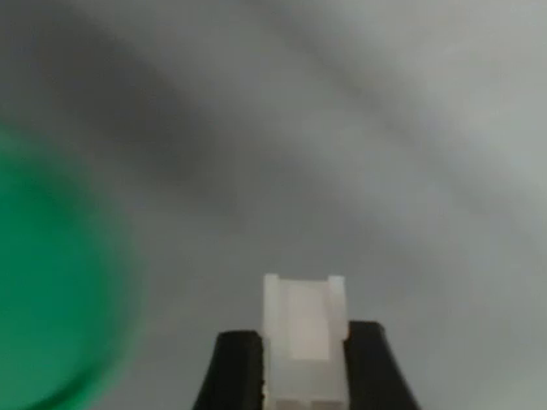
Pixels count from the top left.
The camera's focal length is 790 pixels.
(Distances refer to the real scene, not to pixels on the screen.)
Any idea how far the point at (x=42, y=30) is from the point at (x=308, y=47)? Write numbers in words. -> Five centimetres
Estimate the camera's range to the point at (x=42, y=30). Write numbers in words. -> Thirteen centimetres
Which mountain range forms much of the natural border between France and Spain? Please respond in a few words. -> The Pyrenees
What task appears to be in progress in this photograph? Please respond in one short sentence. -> A gripper appears to be holding a small white part, possibly in order to move or place it.
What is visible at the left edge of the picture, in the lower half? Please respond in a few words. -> A blurry, rounded green object
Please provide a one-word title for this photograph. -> Grip
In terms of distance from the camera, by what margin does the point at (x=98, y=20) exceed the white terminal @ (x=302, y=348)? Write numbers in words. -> Three centimetres
